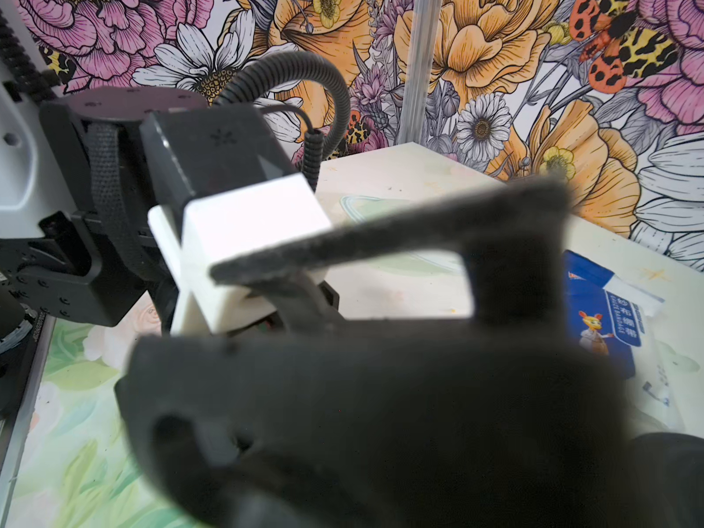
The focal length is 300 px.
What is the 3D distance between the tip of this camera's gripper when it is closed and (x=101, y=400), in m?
0.248

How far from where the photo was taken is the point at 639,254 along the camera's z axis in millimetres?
419

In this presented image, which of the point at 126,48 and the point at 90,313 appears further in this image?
the point at 126,48

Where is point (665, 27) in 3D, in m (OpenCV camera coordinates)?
(0.377, -0.266, 0.400)

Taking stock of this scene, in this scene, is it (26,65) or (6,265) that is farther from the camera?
(6,265)

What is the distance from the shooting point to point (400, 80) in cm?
71.1

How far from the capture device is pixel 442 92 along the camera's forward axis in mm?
687

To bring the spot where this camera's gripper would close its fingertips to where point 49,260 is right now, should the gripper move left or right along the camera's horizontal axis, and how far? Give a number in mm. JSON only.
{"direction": "left", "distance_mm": 151}

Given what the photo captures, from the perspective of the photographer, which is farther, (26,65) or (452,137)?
(452,137)

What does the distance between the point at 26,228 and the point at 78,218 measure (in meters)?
0.023

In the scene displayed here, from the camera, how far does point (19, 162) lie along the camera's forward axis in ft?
0.389

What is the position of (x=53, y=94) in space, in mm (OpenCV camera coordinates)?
(-125, -66, 117)

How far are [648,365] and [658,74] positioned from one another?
374 millimetres

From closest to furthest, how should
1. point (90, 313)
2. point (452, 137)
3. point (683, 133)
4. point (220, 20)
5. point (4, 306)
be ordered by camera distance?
point (90, 313)
point (4, 306)
point (683, 133)
point (220, 20)
point (452, 137)

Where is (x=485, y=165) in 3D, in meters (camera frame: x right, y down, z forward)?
(0.274, -0.189, 0.648)

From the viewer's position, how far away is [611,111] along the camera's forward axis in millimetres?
461

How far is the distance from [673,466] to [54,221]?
1.266 ft

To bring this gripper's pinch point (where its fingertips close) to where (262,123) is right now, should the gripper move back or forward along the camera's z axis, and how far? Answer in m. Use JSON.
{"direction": "back", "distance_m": 0.025}

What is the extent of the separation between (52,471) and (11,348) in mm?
139

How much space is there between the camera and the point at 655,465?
0.670ft

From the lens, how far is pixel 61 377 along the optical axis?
0.240 metres

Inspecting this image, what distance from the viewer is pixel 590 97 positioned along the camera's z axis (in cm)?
47.6

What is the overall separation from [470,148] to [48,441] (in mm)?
757

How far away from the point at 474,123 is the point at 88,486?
2.463ft

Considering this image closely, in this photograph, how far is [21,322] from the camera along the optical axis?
26.5cm

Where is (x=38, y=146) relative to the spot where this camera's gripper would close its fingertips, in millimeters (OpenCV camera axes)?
(-130, -102, 28)

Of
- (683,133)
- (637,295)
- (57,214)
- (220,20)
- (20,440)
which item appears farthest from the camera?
(220,20)
